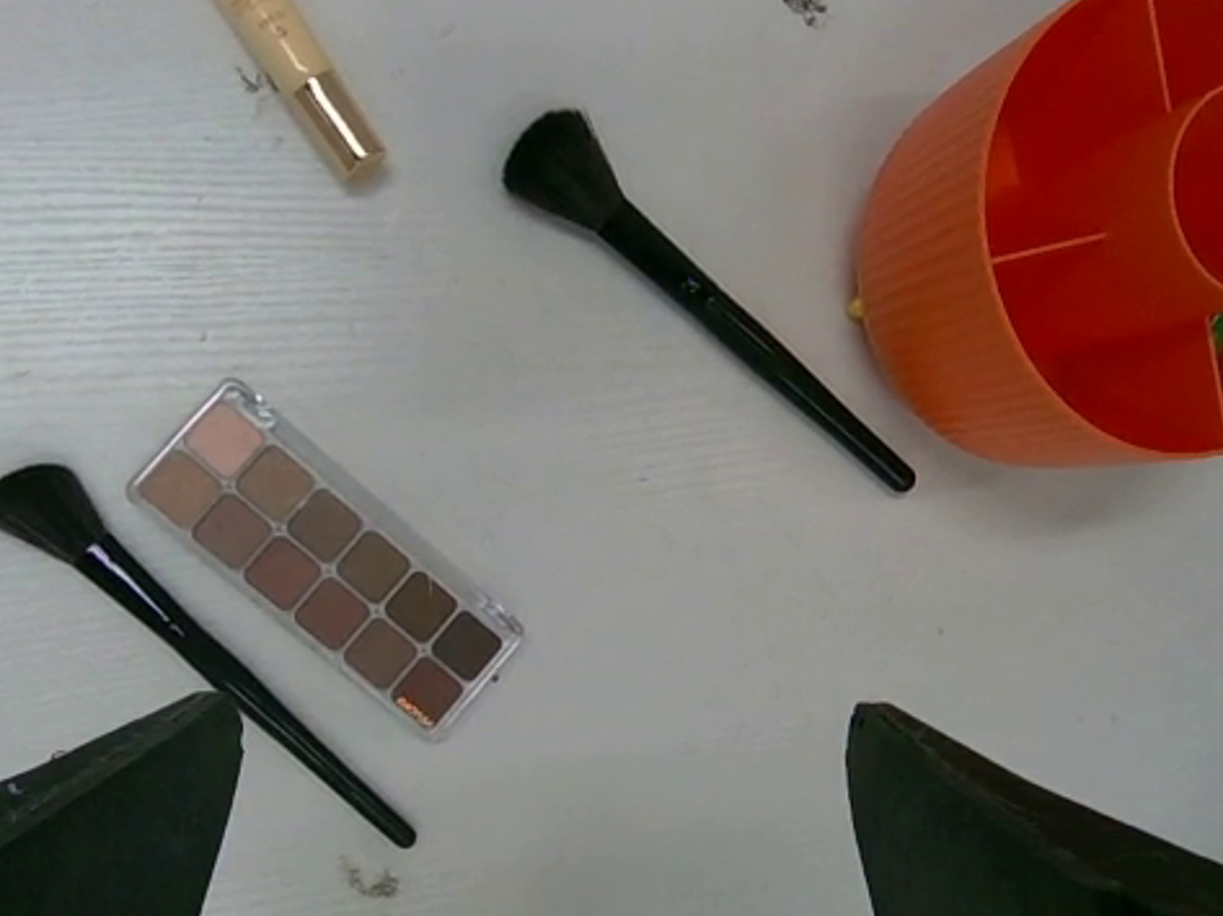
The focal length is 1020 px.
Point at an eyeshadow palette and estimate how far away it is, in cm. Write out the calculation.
Pixel: (241, 485)
Edges: (179, 433), (477, 692)
Span in the image = sqrt((477 - 179)**2 + (692 - 433)**2) = 395 px
Actual span ~ 12.9 cm
Depth = focal length * actual span / span in the image = 1020 * 12.9 / 395 = 33.3 cm
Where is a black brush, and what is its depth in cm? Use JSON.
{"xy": [559, 172], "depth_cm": 33.7}
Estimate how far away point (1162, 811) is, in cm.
43.0
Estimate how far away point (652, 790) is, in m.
0.373
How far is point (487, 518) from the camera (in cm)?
35.2
